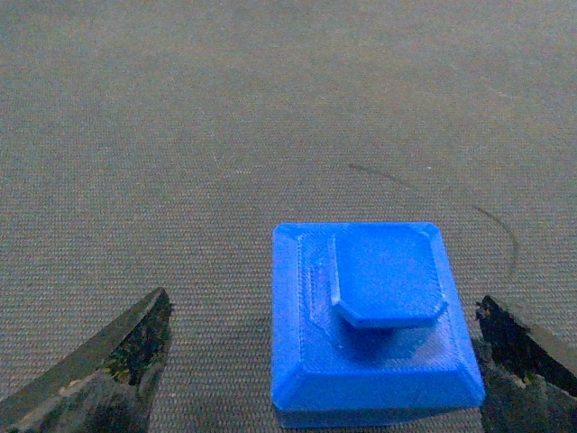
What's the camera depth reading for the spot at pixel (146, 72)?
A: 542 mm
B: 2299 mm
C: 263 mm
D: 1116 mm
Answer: C
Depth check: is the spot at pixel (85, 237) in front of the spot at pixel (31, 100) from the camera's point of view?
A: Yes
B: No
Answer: A
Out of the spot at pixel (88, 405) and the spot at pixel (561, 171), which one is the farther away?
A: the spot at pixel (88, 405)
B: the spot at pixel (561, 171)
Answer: B
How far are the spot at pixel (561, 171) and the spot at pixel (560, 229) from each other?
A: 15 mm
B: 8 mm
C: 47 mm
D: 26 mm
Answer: C
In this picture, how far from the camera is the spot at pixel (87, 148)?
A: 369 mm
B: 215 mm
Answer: B
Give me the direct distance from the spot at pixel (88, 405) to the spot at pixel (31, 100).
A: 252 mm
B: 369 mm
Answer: A
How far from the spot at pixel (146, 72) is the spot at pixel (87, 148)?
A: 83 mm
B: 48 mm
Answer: A
